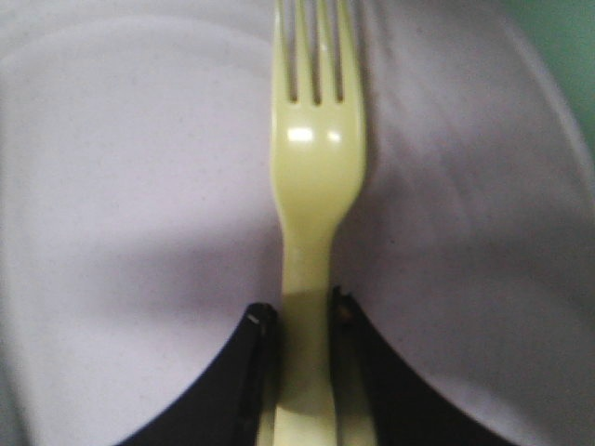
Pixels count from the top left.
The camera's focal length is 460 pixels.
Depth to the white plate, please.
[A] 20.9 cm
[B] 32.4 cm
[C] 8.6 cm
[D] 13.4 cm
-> [D]
